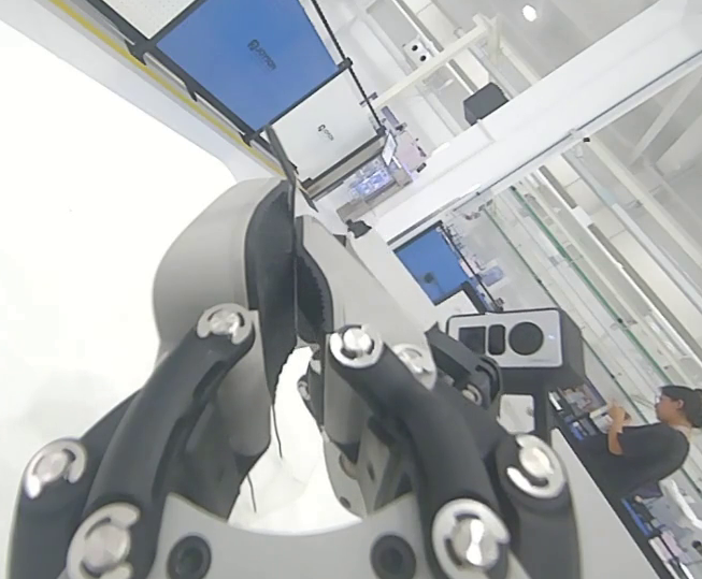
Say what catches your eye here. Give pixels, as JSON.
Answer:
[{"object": "zip tie", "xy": [295, 275]}]

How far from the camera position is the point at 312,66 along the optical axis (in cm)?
284.1

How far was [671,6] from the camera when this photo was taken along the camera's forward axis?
3075 mm

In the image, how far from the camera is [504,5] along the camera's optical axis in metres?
4.862

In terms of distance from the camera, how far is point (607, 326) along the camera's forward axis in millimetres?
5568

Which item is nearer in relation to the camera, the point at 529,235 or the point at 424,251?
the point at 424,251

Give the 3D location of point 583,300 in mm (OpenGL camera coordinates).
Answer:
(2439, -70, -5605)

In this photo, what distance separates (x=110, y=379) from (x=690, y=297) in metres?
5.918

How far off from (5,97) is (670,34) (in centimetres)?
388.2

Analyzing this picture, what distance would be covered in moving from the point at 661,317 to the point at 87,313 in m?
6.074

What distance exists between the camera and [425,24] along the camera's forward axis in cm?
540.8

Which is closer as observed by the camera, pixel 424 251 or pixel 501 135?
pixel 501 135

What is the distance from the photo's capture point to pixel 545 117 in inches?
143.22

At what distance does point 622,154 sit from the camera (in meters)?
5.067

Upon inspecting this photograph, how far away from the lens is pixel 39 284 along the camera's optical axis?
27.4 cm

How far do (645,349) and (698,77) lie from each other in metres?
2.706

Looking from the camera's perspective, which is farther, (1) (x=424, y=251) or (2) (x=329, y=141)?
(1) (x=424, y=251)

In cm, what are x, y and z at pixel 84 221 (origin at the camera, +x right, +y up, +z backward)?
(-20.2, 5.0, -34.3)
